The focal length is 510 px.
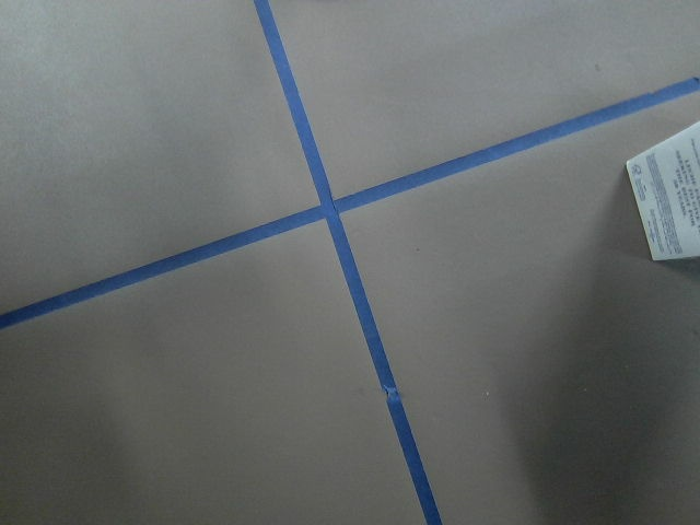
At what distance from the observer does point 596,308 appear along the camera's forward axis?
0.344 meters

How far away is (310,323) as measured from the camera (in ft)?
1.165

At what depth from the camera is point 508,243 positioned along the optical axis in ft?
1.143

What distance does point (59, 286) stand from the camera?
0.367m

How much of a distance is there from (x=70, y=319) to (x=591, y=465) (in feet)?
1.234

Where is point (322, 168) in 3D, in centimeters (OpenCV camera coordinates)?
(-2.0, -6.8, 35.8)

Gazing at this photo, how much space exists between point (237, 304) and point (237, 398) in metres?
0.066

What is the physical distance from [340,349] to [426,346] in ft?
0.193

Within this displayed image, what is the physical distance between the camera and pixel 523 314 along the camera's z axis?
0.347m

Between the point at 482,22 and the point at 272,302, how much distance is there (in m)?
0.244

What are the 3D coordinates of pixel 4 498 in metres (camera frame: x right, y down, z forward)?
(-0.250, 0.168, 0.365)

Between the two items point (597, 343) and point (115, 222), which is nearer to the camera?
point (597, 343)

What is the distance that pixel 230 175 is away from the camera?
361mm

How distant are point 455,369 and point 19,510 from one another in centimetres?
32.9

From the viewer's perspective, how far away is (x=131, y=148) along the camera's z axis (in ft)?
1.201

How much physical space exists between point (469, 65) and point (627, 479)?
301mm

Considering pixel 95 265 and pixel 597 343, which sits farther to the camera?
pixel 95 265

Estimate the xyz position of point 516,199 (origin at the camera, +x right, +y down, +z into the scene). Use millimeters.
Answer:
(114, -45, 349)

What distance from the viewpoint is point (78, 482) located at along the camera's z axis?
1.187 ft

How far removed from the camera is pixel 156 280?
1.189ft
